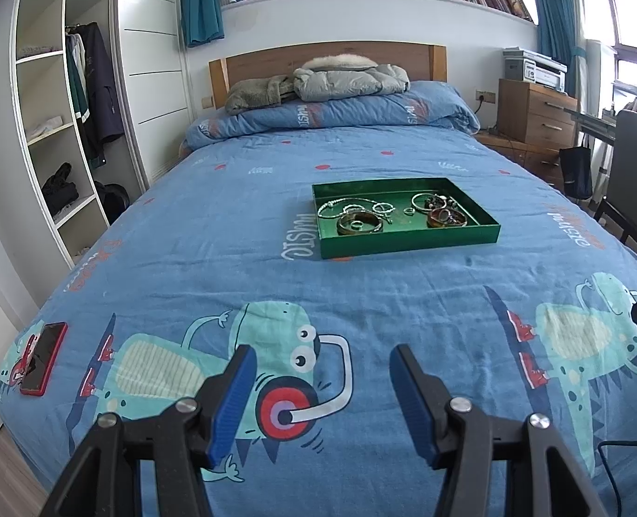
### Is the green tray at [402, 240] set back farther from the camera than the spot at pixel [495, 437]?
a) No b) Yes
b)

